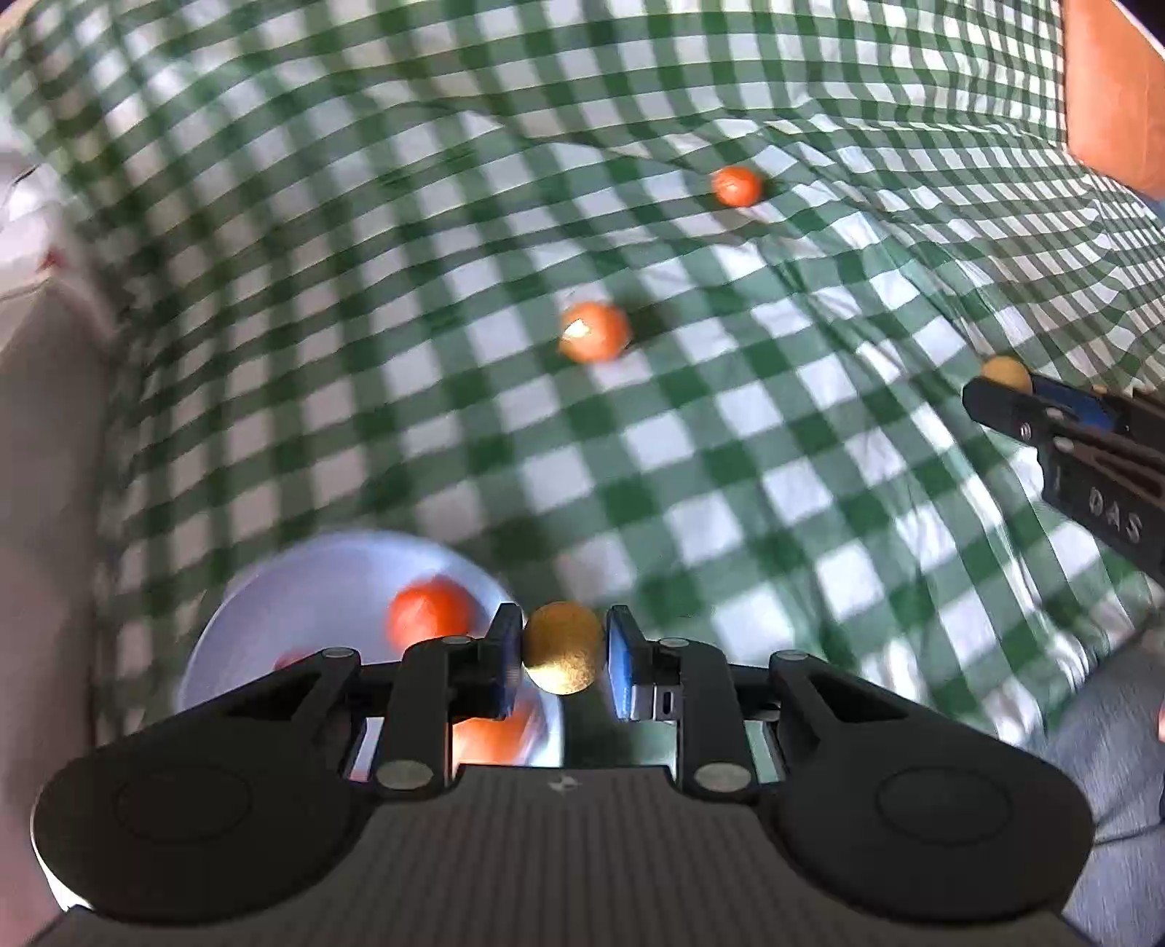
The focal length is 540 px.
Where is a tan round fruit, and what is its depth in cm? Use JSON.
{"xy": [563, 647], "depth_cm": 12.8}
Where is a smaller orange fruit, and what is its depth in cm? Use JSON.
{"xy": [737, 186], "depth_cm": 37.5}
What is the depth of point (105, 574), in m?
0.26
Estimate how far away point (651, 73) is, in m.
0.41
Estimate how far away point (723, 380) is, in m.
0.31
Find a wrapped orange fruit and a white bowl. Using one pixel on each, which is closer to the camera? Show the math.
Wrapped orange fruit: at (594, 332), depth ≈ 30.7 cm
White bowl: at (306, 583), depth ≈ 25.1 cm
Compare the depths: 25.1 < 30.7
Closer to the camera: white bowl
